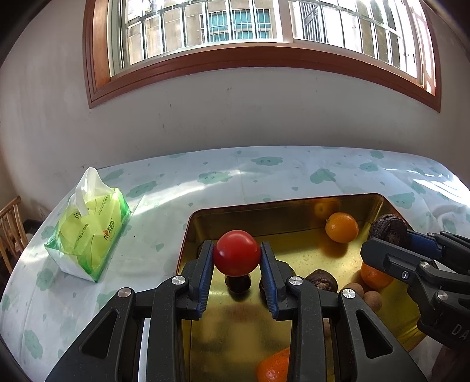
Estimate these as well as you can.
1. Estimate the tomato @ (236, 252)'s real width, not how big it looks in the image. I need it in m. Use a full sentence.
The estimated width of the tomato @ (236, 252) is 0.030 m.
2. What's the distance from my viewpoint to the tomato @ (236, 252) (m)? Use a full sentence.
The camera sees the tomato @ (236, 252) at a depth of 0.104 m.
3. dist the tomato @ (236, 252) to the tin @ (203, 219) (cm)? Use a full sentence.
As the crow flies, the tomato @ (236, 252) to the tin @ (203, 219) is 8.7 cm.
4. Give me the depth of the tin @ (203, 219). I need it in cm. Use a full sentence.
The distance between the lens and the tin @ (203, 219) is 18.3 cm.
